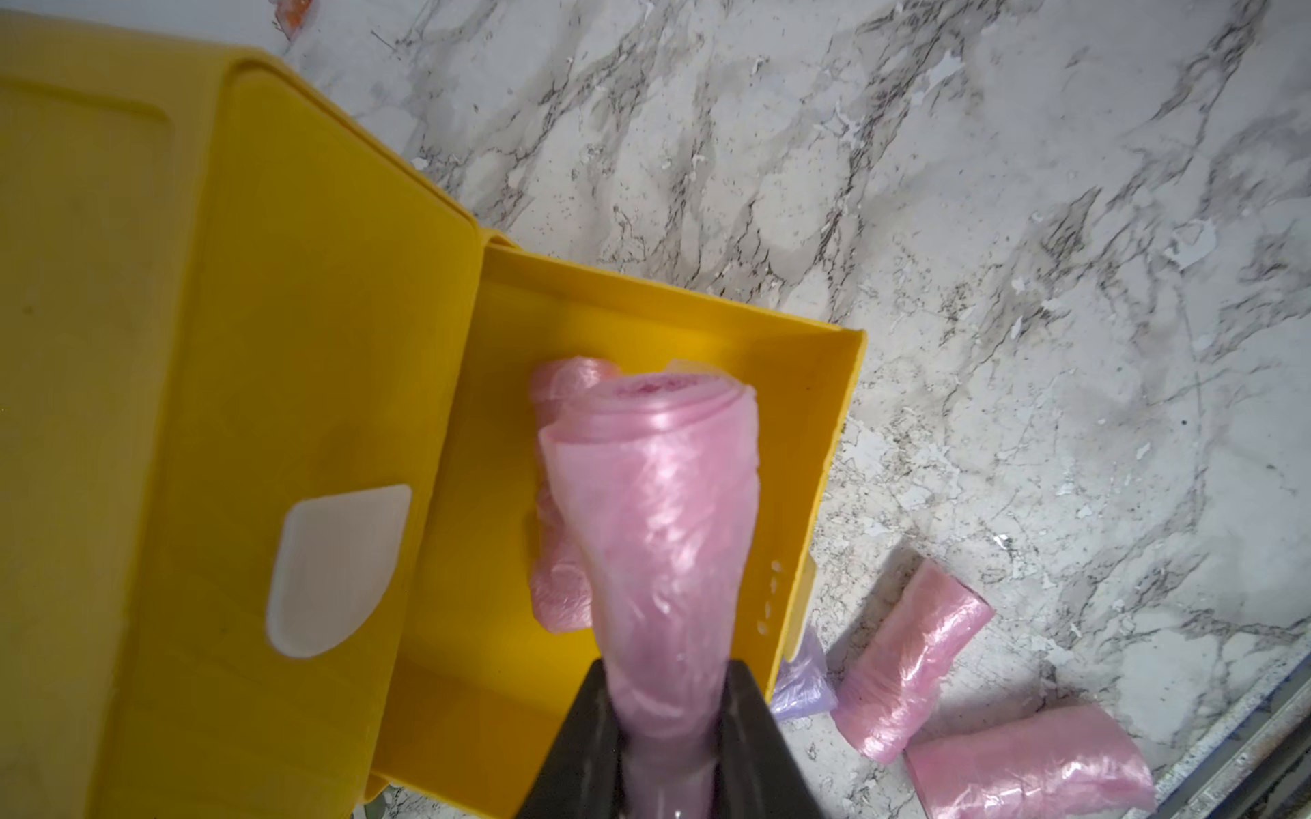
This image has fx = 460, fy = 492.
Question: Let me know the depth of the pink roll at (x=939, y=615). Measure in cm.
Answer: Somewhere near 23.1 cm.

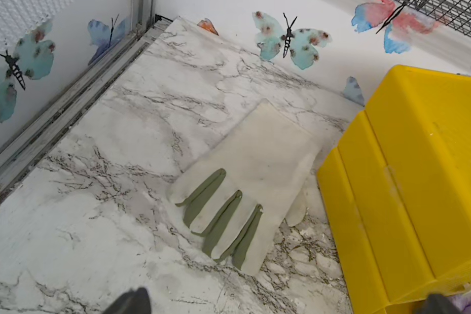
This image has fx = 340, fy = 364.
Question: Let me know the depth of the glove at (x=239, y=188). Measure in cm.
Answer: Somewhere near 47.1 cm.

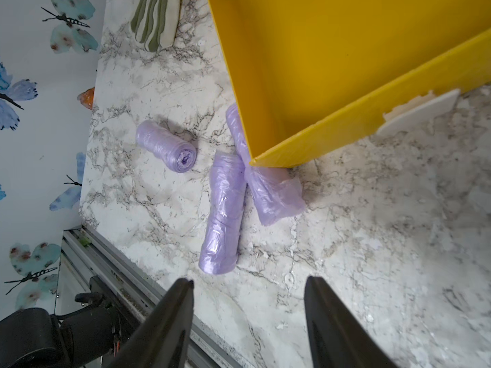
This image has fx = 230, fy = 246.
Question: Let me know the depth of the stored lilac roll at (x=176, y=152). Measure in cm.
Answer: Somewhere near 25.9 cm.

